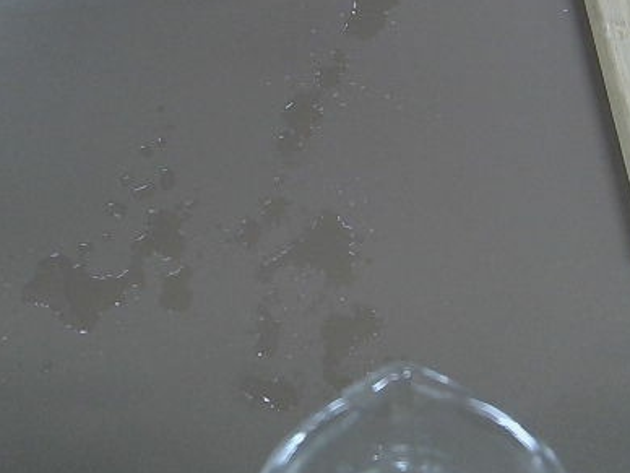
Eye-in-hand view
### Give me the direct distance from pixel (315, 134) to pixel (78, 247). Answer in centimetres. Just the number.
14.6

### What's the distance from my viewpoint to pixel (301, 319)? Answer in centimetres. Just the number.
39.0

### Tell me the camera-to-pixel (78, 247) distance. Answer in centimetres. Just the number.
41.3

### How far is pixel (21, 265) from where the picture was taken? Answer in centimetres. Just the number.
41.1

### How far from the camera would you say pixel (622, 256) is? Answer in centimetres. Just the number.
39.3

